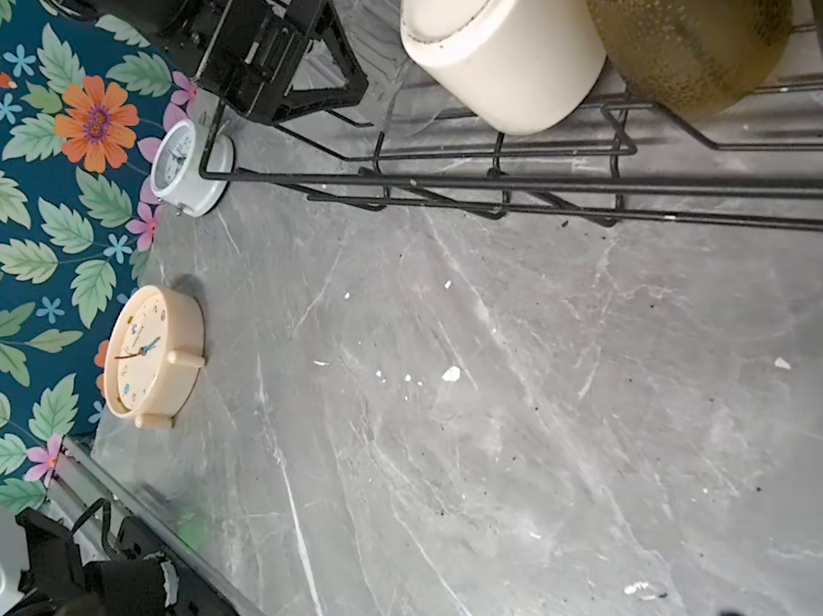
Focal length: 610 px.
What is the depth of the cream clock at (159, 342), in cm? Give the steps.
True span: about 12.7 cm
Edges: (124, 417), (183, 295)
Span in the image = sqrt((183 - 124)^2 + (417 - 295)^2) = 136 px
Distance = focal length * true span / span in the image = 610 * 12.7 / 136 = 57.0 cm
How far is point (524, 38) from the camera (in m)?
0.283
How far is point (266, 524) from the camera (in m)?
0.458
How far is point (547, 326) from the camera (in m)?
0.339
